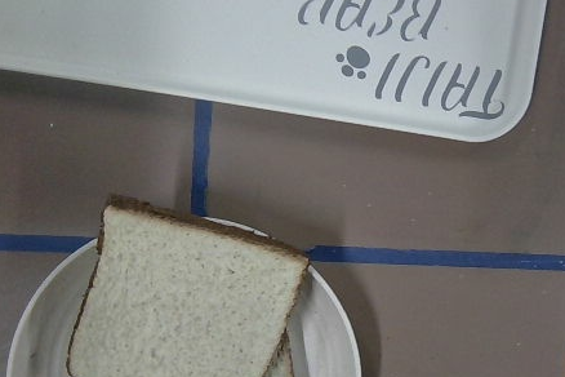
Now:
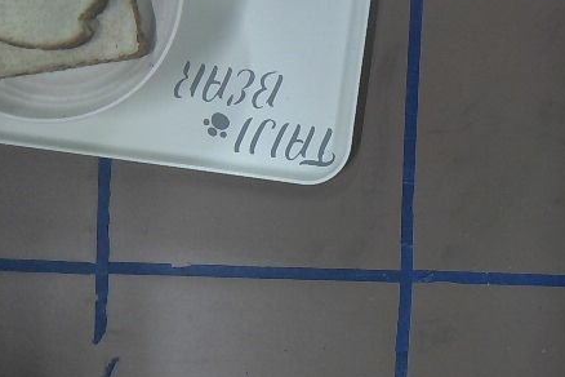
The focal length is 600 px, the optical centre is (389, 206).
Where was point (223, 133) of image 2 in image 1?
[362, 73]
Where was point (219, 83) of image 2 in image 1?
[359, 6]
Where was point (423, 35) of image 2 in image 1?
out of view
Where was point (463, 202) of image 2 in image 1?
out of view
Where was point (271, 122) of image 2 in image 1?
[424, 59]
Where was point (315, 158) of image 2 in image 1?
[479, 108]
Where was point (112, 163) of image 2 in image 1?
[214, 109]
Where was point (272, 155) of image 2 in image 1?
[424, 103]
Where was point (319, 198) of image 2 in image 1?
[482, 160]
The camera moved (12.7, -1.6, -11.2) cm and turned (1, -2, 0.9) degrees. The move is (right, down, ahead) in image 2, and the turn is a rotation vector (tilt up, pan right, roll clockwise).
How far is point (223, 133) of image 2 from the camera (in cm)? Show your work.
Same point in image 1: (362, 73)
Lens distortion: small
Without the rotation = (362, 73) rotated by (-1, 2, -0.9) degrees = (381, 84)
Shift in x = 381 - 223 = 158 px
Pixels from centre = 381 - 389 = -8 px
Depth = (focal length * move right - pixels from centre * move ahead) / shift = (600 * 12.7 - (-8) * (-11.2)) / 158 = (7620 - 89.6) / 158 = 7530.4 / 158 = 47.7 cm
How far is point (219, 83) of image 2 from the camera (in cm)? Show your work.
Same point in image 1: (359, 6)
Lens distortion: small
Without the rotation = (359, 6) rotated by (-1, 2, -0.9) degrees = (377, 18)
Shift in x = 377 - 219 = 158 px
Pixels from centre = 377 - 389 = -12 px
Depth = (focal length * move right - pixels from centre * move ahead) / shift = (600 * 12.7 - (-12) * (-11.2)) / 158 = (7620 - 134.4) / 158 = 7485.6 / 158 = 47.4 cm
